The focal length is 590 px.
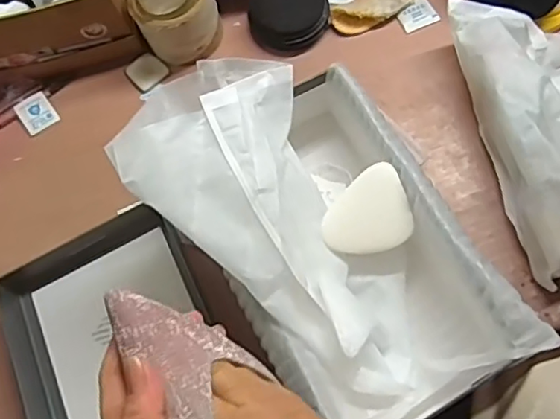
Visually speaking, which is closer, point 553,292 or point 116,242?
point 553,292

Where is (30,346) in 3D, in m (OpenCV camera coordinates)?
(-0.222, 0.117, 0.592)

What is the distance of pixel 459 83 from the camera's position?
2.023ft

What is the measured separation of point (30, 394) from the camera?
56.3 cm

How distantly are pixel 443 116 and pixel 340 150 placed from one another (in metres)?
0.119

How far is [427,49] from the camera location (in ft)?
2.092

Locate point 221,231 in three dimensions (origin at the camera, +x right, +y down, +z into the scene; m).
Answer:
(-0.042, 0.013, 0.461)

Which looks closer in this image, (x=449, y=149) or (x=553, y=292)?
(x=553, y=292)

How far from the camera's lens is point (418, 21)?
656 millimetres

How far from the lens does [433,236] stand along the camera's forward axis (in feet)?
1.674

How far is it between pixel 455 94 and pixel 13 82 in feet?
1.616

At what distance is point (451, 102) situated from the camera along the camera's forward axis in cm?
61.8

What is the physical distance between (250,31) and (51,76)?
0.762 ft

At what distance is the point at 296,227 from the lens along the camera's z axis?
503 mm

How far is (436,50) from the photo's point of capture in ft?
2.075

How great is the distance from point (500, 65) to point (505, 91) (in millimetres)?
28

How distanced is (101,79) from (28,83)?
7.9 centimetres

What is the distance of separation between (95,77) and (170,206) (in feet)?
1.004

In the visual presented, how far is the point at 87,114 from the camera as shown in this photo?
2.263 feet

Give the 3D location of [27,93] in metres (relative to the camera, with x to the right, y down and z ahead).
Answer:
(-0.284, -0.136, 0.689)
